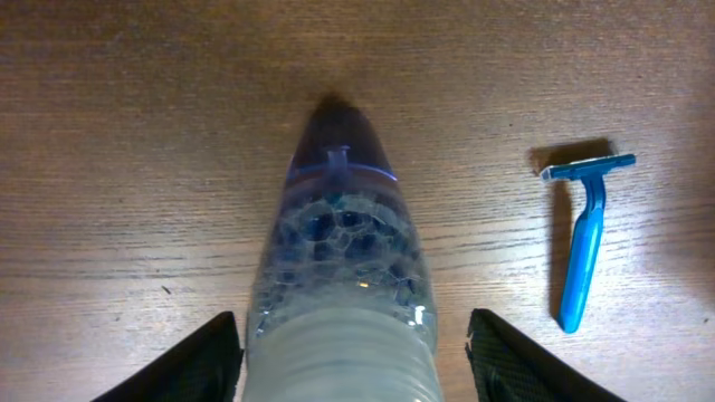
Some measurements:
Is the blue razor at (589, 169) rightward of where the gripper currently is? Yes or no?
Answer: Yes
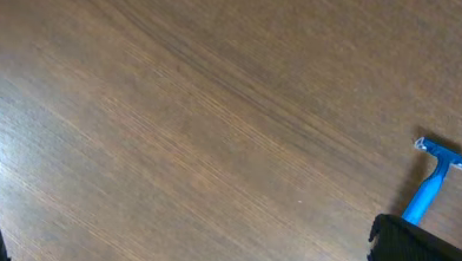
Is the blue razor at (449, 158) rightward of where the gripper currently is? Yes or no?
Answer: Yes
